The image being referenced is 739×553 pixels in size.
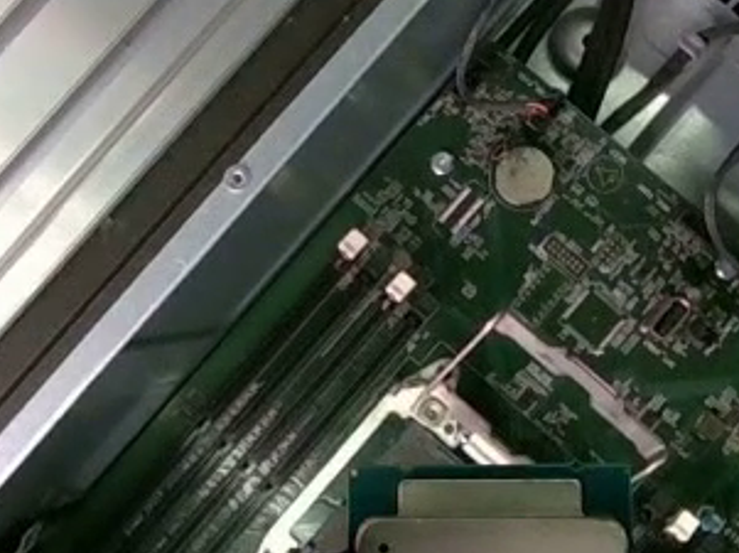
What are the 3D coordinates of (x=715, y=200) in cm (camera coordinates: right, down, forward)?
(11.9, -2.6, 32.7)

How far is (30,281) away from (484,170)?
0.575 feet

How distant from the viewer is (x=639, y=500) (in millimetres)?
319

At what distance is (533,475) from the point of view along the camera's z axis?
0.168 metres

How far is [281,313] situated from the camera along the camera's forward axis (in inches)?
13.00

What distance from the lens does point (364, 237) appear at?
0.312m

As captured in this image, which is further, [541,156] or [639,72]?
[639,72]

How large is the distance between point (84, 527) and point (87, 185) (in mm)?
122

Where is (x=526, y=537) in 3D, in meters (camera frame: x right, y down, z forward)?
(0.025, 0.040, 0.155)

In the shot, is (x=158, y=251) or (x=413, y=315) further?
(x=413, y=315)

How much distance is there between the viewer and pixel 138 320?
0.184 m

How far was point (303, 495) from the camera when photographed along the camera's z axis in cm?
32.9

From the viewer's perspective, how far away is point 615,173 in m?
0.323

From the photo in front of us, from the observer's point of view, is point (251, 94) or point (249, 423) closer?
point (251, 94)

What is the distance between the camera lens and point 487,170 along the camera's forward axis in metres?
0.326

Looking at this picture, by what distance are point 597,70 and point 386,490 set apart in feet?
0.720

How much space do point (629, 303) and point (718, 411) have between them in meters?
0.045

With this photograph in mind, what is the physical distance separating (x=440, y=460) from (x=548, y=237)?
81 millimetres

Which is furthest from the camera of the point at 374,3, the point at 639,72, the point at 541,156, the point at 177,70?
the point at 177,70

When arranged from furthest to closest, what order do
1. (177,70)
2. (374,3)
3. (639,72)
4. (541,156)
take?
(177,70) > (639,72) > (541,156) > (374,3)

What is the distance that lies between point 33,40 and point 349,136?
0.514 feet

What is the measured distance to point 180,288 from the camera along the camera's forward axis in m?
0.188

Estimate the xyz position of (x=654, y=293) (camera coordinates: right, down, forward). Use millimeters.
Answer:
(95, 5, 321)
